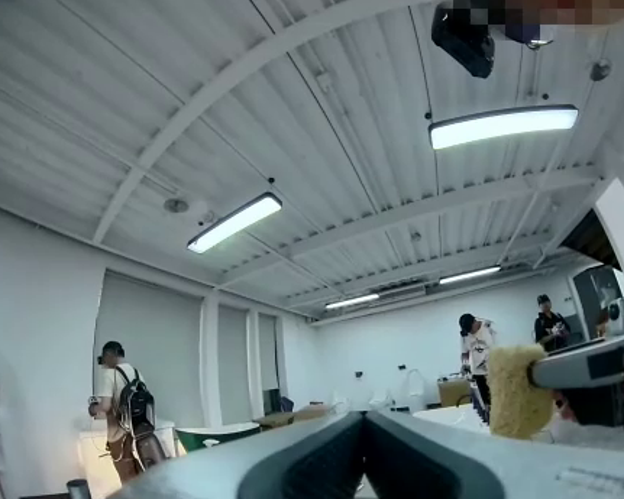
Q: I want to know how far the scrubber at pixel (517, 392) is from the camera.
A: 0.10 metres
Q: How far is pixel (407, 304) from where the picture was taken?
A: 4.13 metres
Q: Let me check the distance from pixel (398, 297) to pixel (338, 114).
A: 3.71 metres
Q: Pixel (352, 167) and pixel (387, 232): which one is nearer to the camera?
A: pixel (352, 167)
